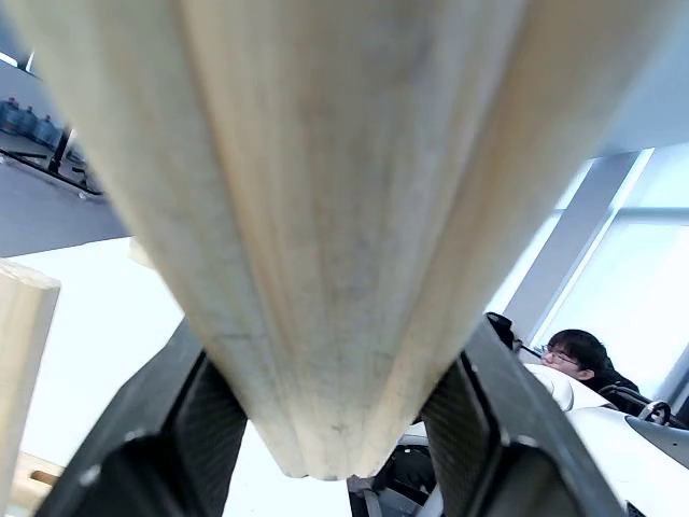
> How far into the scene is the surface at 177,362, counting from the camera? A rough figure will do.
6 cm, roughly.
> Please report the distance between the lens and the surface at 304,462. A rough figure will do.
Around 10 cm.
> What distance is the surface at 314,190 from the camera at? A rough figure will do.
Looks like 4 cm.
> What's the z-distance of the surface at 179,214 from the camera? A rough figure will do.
I'd say 4 cm.
